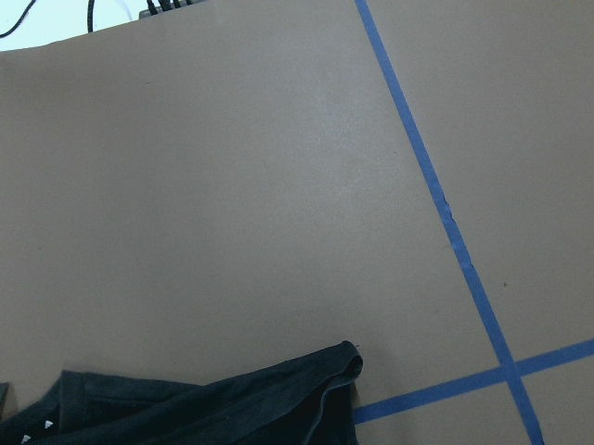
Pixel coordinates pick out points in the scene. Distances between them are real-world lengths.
Going straight from the spot at pixel (51,403) to the spot at pixel (437,39) covers 436 millimetres.
Depth comparison of the spot at pixel (111,195) and the spot at pixel (102,387): the farther is the spot at pixel (111,195).
Looking at the spot at pixel (437,39) and the spot at pixel (90,344), what sits nearer the lens is the spot at pixel (90,344).
